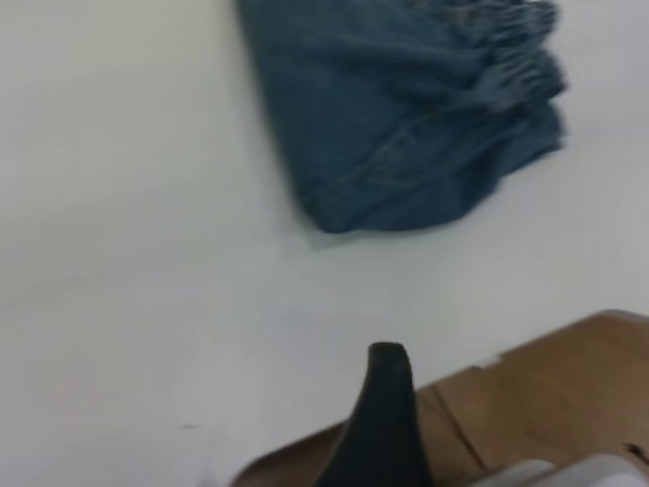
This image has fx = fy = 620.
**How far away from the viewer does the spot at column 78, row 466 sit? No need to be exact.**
In this image, the depth of the spot at column 78, row 466 is roughly 0.42 m.

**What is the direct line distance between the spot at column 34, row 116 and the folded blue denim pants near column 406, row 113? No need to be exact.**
Measured point to point, the spot at column 34, row 116 and the folded blue denim pants near column 406, row 113 are 0.30 m apart.

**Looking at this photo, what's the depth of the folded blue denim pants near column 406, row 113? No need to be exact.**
Seen from the camera, the folded blue denim pants near column 406, row 113 lies at a depth of 0.53 m.

